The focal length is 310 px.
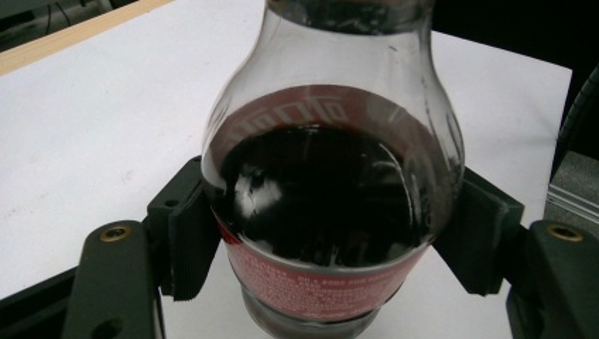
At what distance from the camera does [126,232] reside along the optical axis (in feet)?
0.223

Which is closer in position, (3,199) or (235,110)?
(235,110)

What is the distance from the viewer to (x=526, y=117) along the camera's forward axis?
0.946 ft

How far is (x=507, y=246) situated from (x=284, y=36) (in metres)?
0.072

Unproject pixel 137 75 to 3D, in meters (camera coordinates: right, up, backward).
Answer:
(-0.168, 0.098, -0.316)

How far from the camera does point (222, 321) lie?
171 millimetres

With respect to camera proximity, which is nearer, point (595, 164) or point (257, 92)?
point (257, 92)

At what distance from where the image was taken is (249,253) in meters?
0.071

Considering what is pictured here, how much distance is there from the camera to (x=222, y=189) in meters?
0.072

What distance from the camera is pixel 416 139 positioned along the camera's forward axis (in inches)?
2.49

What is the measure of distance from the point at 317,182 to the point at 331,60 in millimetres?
24

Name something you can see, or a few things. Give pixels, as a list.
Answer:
- small clear cola bottle (332, 205)

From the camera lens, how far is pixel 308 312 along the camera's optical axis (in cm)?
8.2

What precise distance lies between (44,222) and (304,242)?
225 mm

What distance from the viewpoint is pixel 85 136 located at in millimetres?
258

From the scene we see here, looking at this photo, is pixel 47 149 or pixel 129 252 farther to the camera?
pixel 47 149

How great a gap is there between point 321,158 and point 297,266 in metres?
0.024

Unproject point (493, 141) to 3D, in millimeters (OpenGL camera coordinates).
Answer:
(170, 24, -267)
